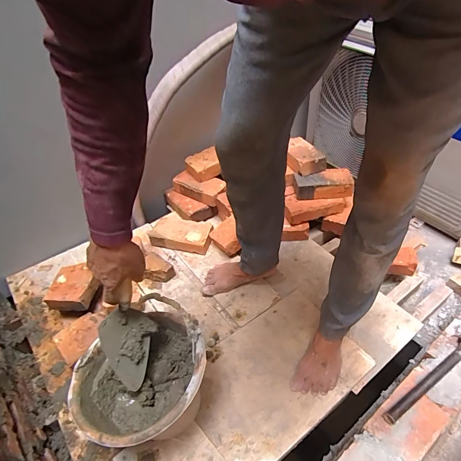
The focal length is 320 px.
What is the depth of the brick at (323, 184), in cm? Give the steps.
Edges: (293, 185), (354, 182)
Physical span ~ 20.6 cm
Span in pixels = sqrt((354 - 293)**2 + (185 - 182)**2) = 61 px
Distance = focal length * physical span / span in pixels = 320 * 20.6 / 61 = 108.1 cm
